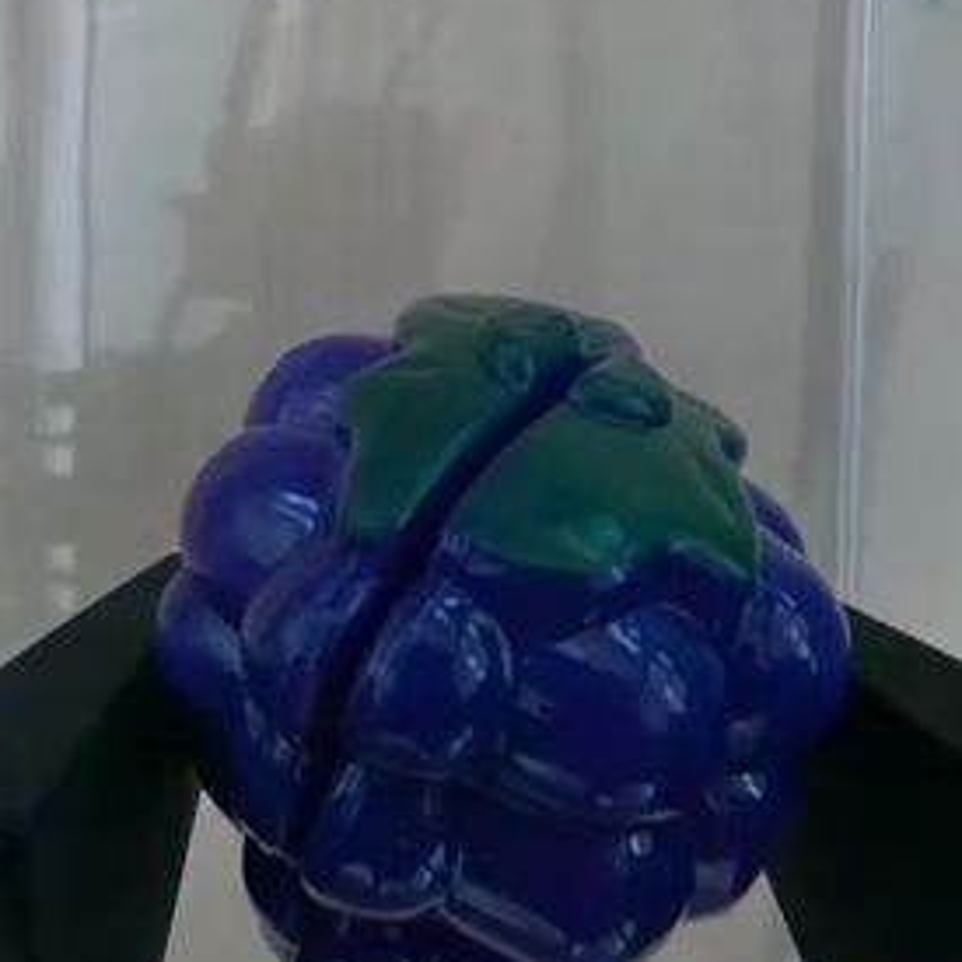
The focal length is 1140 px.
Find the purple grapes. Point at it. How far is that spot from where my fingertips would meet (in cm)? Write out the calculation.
Where the fingertips would meet: pixel (474, 619), depth ≈ 11.0 cm
Purple grapes: pixel (494, 652), depth ≈ 7.0 cm
Forward = object depth - fingertip depth = 7.0 - 11.0 = -4.0 cm
Right of the fingertips ≈ -0.2 cm
Down from the fingertips ≈ -0.5 cm
Straight-line distance = √(forward² + right² + down²) = √((-4.0)² + (-0.2)² + (-0.5)²) = 4.0 cm
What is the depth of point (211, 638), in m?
0.08
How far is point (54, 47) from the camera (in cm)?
12.6
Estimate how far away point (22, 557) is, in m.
0.13
